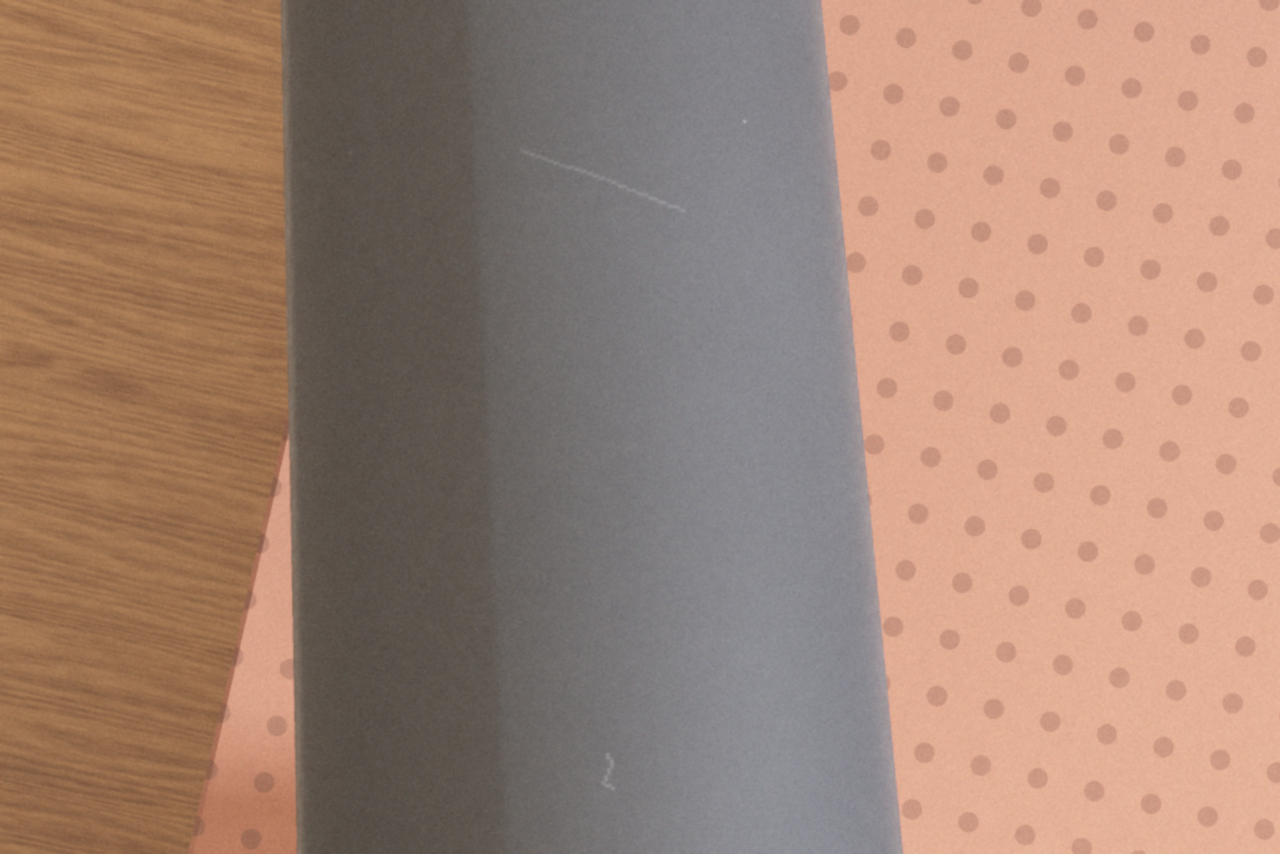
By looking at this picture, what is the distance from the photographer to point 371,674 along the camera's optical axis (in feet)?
1.283

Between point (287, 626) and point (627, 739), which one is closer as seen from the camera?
point (627, 739)

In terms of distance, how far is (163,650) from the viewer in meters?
1.725

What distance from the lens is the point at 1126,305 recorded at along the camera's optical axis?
3.535 ft

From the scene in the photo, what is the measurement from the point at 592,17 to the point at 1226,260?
69.2 cm

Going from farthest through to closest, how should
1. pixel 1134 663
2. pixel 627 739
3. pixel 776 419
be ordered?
1. pixel 1134 663
2. pixel 776 419
3. pixel 627 739

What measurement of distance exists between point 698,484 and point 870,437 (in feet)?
2.254

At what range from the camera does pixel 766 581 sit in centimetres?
39.2

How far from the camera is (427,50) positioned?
418 mm

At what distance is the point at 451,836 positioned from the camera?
14.85 inches

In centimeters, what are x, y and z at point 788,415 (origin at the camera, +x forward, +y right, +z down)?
(40.6, 1.9, -0.1)

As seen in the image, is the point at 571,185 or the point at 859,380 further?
the point at 859,380

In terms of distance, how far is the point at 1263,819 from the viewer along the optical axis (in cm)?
107.3

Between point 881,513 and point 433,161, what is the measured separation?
0.676m

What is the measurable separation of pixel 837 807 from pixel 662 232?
0.076 metres

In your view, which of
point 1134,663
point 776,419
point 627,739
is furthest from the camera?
point 1134,663

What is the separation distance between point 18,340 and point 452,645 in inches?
54.38

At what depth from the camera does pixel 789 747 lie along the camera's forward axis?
385 millimetres

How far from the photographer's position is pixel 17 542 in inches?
67.99

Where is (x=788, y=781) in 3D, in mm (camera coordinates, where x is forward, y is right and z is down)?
(382, 18, 42)

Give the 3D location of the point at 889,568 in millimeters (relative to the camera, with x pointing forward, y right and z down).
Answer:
(1076, 84, 47)

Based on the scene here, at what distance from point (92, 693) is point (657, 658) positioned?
1381 mm
